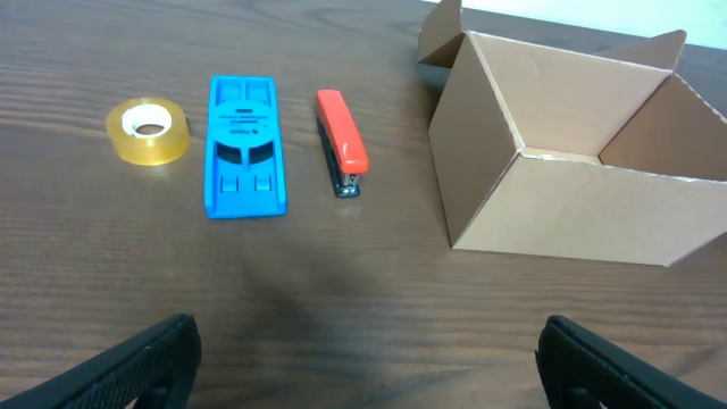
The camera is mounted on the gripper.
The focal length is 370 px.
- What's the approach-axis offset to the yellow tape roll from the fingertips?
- 7.0 in
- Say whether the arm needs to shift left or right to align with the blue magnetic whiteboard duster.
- left
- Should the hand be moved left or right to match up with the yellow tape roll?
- left
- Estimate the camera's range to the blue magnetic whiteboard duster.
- 10.2 in
